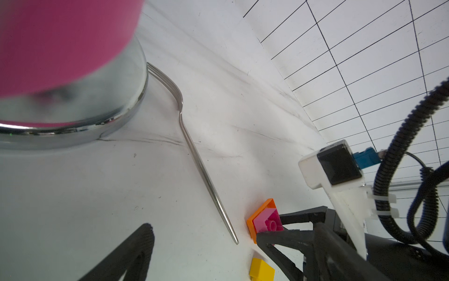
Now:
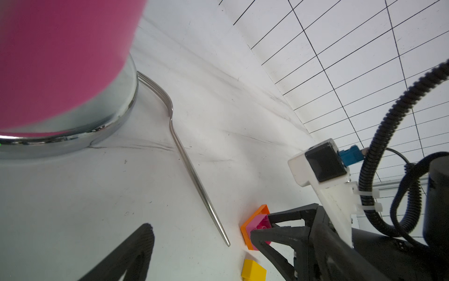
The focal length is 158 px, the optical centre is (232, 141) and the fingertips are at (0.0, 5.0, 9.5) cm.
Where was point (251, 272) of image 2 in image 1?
[260, 271]
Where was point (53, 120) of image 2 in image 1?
[62, 110]
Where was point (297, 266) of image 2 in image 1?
[306, 272]
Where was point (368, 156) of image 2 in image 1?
[385, 159]
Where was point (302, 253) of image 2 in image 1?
[312, 259]
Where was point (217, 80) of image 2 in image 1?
[226, 74]
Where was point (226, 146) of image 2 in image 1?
[235, 142]
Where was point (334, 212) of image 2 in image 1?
[347, 217]
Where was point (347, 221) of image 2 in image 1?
[360, 226]
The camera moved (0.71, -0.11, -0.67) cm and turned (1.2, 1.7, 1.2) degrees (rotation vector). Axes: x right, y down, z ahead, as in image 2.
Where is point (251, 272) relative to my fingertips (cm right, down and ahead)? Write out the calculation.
In image 1: (260, 271)
Lens distortion: small
Without the rotation = (260, 271) rotated by (-1.2, -1.7, -1.2) degrees = (258, 275)
Parallax in x = 258 − 251 = 7 px, too small to triangulate
Depth by eye ≈ 19.9 cm
Right of the camera ≈ 2.4 cm
Down from the camera ≈ 15.5 cm
Offset = (right, down, depth) − fingertips = (2.4, 15.5, 19.9) − (0.0, 5.0, 9.5) = (2.4, 10.5, 10.4) cm
Between the fingers? no
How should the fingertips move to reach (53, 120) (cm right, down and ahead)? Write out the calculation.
In image 1: (62, 110)
Lens distortion: small
Without the rotation = (62, 110) rotated by (-1.2, -1.7, -1.2) degrees = (52, 116)
Parallax in y = 116 − 120 = -4 px, too small to triangulate
Depth by eye ≈ 11.0 cm
Right of the camera = (x − centre x) × depth / focal length = (53 − 232) × 11.0 / 158 = -12.5 cm
Down from the camera = (y − centre y) × depth / focal length = (120 − 141) × 11.0 / 158 = -1.5 cm
Offset = (right, down, depth) − fingertips = (-12.5, -1.5, 11.0) − (0.0, 5.0, 9.5) = (-12.5, -6.5, 1.5) cm
Between the fingers? no
